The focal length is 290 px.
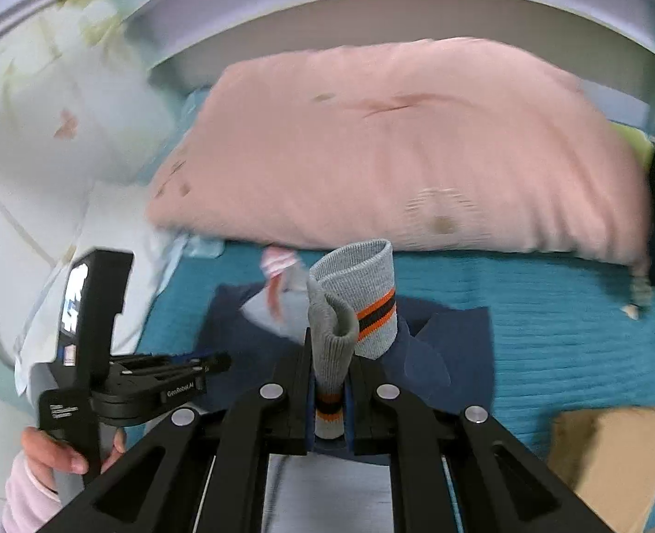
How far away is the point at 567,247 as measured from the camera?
11.69 inches

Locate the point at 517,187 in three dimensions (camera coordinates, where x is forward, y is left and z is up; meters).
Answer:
(0.278, -0.229, 0.095)

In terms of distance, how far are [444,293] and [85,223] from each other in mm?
872

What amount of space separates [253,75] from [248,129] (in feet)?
0.627

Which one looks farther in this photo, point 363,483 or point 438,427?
point 363,483

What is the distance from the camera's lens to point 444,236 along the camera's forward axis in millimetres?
353

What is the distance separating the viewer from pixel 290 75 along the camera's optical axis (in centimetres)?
44.5

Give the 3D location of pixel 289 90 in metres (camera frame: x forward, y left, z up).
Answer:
(0.422, 0.064, 0.303)

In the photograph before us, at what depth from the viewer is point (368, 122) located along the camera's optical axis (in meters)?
0.357

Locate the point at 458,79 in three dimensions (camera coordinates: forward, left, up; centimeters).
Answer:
(31.6, -19.2, 27.1)

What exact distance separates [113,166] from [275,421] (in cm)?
93.8

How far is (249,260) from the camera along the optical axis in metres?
0.507

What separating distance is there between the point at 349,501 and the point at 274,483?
0.324ft

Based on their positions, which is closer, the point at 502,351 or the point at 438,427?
the point at 438,427

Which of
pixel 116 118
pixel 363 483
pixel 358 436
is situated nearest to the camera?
pixel 358 436

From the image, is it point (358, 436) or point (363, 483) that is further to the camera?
point (363, 483)

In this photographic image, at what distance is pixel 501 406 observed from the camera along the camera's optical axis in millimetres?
276

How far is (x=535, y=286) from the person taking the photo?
34.8 centimetres

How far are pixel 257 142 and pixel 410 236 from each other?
0.267m

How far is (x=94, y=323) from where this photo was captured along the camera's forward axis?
4.10 inches

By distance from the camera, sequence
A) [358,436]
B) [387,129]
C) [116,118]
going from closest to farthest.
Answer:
[358,436]
[387,129]
[116,118]

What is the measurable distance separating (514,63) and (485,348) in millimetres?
453

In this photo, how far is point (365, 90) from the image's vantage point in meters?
0.397
